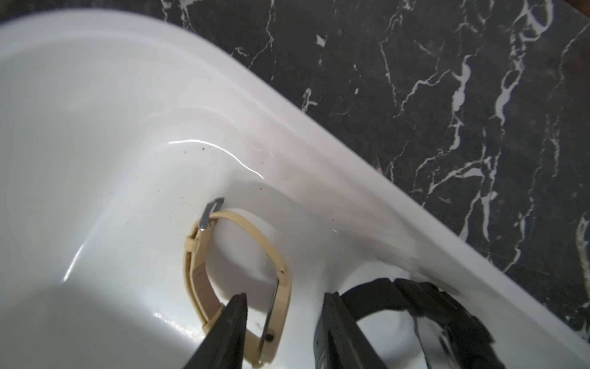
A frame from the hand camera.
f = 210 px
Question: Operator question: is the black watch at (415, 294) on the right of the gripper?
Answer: yep

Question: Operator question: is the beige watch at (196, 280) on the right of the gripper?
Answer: nope

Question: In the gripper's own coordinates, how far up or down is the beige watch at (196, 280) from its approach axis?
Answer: 0.6 cm up

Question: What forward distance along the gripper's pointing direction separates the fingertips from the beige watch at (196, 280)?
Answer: 0.7 cm

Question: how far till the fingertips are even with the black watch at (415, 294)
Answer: 0.9 cm

